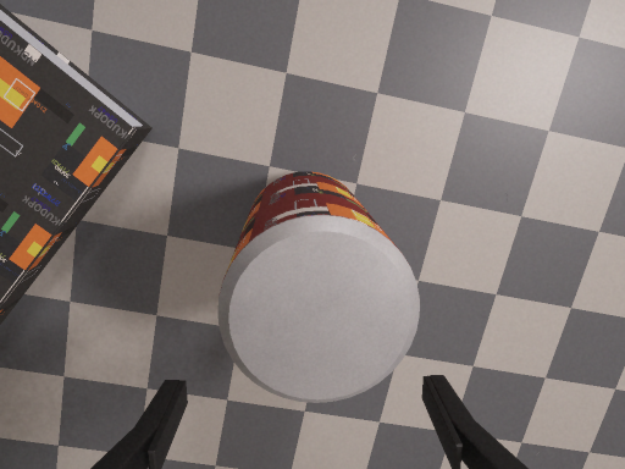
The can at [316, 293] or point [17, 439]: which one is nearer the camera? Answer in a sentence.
Between the can at [316, 293] and point [17, 439], the one closer to the camera is the can at [316, 293].

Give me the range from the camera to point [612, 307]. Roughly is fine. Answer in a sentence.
Seen from the camera, point [612, 307] lies at a depth of 11 in.

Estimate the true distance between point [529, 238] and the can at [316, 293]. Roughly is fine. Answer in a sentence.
The actual distance between point [529, 238] and the can at [316, 293] is close to 7 in.

